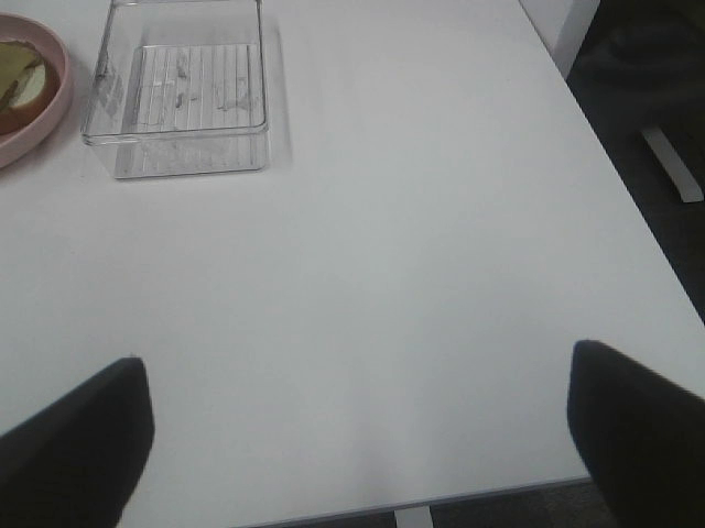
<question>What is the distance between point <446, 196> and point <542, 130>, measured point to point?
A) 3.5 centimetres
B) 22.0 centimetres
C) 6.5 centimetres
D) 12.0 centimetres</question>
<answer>D)</answer>
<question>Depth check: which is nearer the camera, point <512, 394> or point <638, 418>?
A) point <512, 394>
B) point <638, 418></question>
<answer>B)</answer>
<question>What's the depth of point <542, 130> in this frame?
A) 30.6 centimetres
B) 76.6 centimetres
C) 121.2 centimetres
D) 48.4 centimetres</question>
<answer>D)</answer>
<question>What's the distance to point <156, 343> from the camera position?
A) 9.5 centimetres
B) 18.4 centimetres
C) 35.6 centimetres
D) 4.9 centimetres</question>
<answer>C)</answer>
